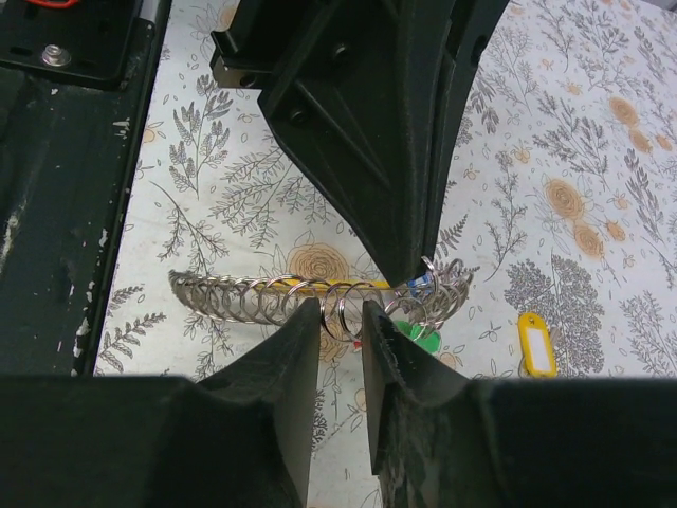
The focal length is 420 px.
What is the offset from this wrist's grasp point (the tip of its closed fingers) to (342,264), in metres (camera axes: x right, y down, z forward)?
(0.001, -0.015, 0.114)

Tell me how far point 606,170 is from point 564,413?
1.439 ft

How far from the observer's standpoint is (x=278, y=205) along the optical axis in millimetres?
266

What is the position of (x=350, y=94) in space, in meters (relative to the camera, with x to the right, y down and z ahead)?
(0.003, -0.055, 0.139)

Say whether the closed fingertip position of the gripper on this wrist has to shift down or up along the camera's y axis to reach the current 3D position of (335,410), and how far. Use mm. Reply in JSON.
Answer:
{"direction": "down", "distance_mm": 64}

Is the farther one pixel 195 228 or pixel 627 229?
pixel 627 229

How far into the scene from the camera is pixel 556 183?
36.0 centimetres

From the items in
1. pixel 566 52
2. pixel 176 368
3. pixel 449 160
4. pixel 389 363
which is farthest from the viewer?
pixel 566 52

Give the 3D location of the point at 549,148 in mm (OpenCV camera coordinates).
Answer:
(190, -101, 377)

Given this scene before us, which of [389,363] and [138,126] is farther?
[138,126]

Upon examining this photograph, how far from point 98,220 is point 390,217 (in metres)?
0.173

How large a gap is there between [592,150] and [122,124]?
0.406m

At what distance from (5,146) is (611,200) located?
0.457 meters

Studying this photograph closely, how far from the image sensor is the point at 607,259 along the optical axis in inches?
13.43

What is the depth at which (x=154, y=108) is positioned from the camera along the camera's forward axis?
10.51 inches

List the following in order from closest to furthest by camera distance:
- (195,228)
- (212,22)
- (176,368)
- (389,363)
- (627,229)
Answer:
(389,363), (176,368), (195,228), (212,22), (627,229)

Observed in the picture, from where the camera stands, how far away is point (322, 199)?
10.93 inches

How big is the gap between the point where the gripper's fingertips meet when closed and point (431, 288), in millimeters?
43

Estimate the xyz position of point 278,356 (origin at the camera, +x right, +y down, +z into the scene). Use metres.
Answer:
(-0.014, 0.022, 0.092)

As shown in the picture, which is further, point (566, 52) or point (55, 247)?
point (566, 52)

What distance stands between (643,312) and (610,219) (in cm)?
8.6

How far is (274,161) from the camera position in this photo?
279 mm

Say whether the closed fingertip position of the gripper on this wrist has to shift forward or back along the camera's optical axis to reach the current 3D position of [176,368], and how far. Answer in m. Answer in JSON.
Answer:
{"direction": "forward", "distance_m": 0.060}

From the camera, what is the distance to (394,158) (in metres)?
0.134

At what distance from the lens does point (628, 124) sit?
1.436 feet

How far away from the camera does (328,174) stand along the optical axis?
157 mm
